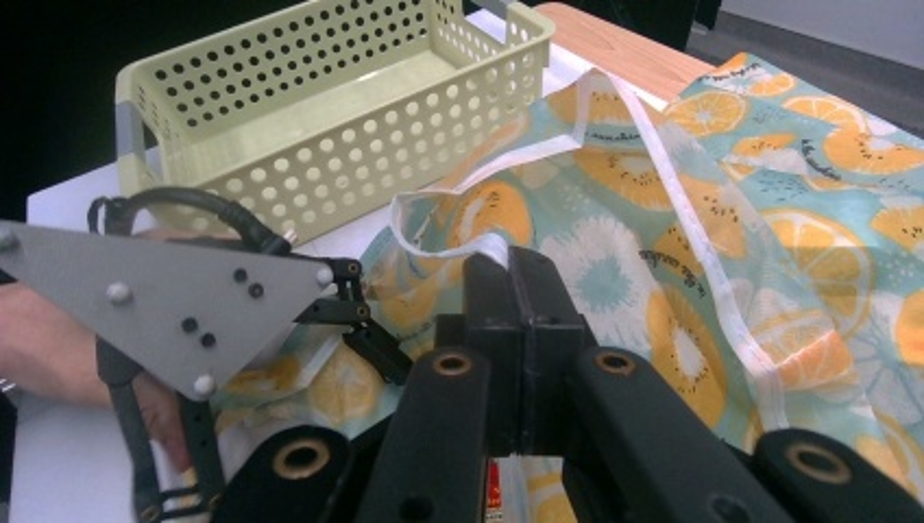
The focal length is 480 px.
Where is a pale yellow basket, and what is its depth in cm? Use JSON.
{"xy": [312, 112], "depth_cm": 45.2}
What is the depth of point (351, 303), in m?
0.23
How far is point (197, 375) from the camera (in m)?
0.16
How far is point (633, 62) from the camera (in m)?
0.46
